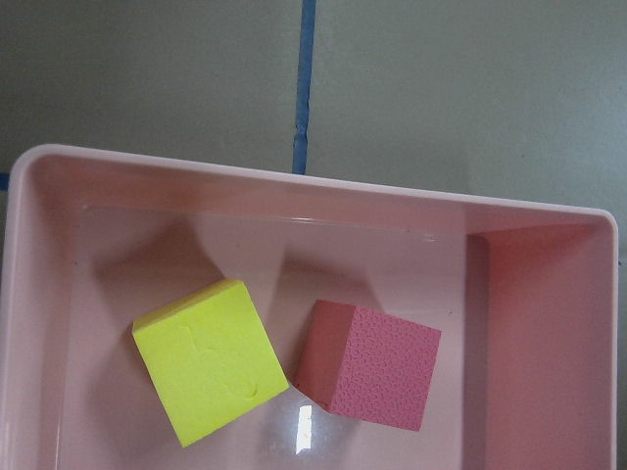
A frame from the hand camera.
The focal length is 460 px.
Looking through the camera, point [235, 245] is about 0.30 metres away.
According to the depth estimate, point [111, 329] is 0.27 metres from the camera.
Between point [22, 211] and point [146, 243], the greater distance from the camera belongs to point [146, 243].
